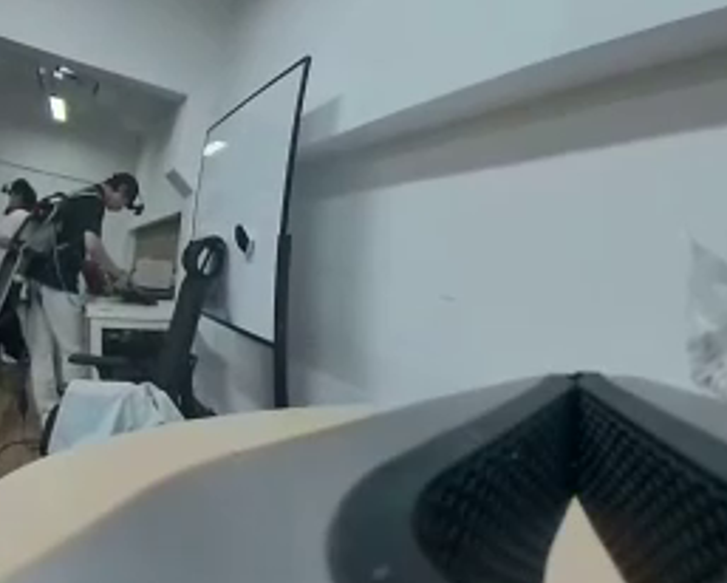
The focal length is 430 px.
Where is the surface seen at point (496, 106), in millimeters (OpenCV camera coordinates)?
(306, -459, 972)

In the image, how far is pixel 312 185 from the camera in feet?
6.22

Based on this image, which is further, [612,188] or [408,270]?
[408,270]

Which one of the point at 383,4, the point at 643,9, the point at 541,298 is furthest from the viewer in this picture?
the point at 383,4

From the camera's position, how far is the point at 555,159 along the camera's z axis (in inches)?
33.95

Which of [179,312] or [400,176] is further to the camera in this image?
[179,312]

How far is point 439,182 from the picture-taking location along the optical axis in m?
1.20

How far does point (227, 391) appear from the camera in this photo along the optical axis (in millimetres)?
2759

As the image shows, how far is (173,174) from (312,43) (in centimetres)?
173.7

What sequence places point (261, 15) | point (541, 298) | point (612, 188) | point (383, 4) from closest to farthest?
point (612, 188) < point (541, 298) < point (383, 4) < point (261, 15)

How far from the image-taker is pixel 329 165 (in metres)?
1.77

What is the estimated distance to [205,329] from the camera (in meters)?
3.14

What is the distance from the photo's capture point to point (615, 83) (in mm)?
715

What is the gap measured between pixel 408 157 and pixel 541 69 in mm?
624

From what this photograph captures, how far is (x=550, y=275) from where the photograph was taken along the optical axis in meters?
0.89

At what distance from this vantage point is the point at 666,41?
52.6cm

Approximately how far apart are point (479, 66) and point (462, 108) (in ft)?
0.58

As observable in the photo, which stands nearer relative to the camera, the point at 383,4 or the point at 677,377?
the point at 677,377

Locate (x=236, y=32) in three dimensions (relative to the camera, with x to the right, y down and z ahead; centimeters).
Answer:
(-101.2, -168.3, 282.3)

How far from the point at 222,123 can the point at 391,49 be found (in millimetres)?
1206

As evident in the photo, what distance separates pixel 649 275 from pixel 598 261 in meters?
0.12

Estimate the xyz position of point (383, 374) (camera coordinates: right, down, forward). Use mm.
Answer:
(56, 261, 1433)

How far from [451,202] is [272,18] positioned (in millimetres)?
1753
